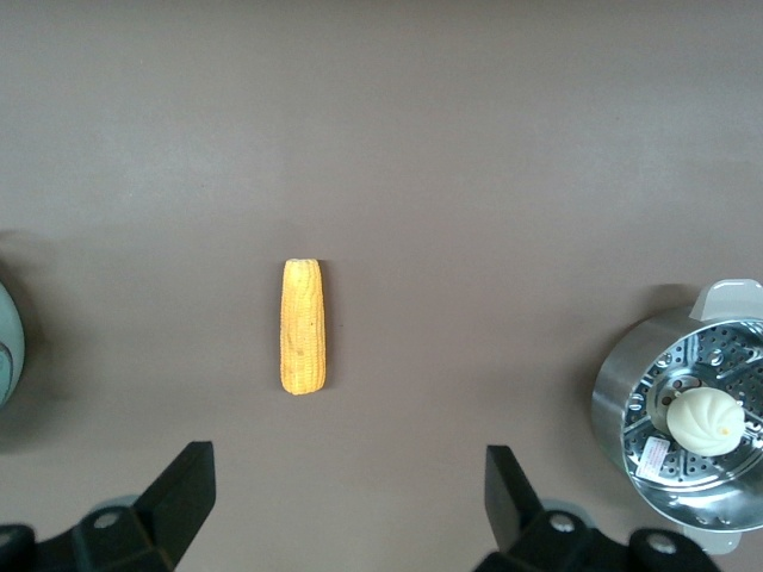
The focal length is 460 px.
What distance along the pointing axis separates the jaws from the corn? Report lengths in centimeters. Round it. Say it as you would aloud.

thirty-four centimetres

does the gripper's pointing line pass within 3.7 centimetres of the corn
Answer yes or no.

no

